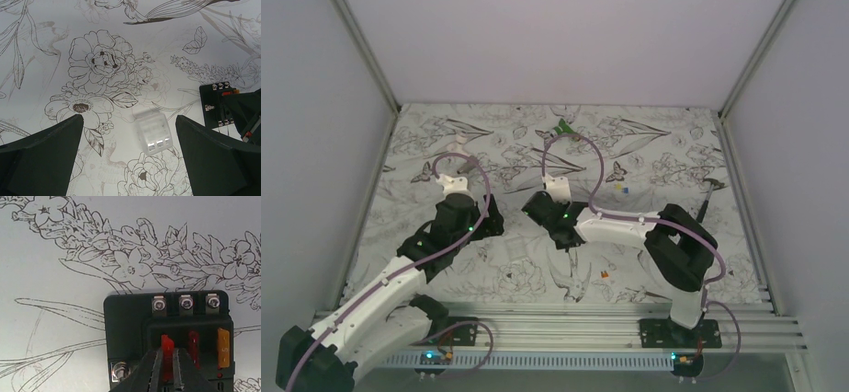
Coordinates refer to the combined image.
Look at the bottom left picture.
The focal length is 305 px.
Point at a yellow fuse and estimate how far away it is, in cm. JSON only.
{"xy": [222, 348], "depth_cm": 16.0}
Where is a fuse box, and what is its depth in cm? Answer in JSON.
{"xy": [126, 326], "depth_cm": 16.7}
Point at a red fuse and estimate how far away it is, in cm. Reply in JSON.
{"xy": [167, 345], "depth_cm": 14.8}
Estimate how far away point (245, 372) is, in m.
0.188
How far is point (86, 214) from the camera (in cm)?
16.0
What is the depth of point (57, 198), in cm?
15.7
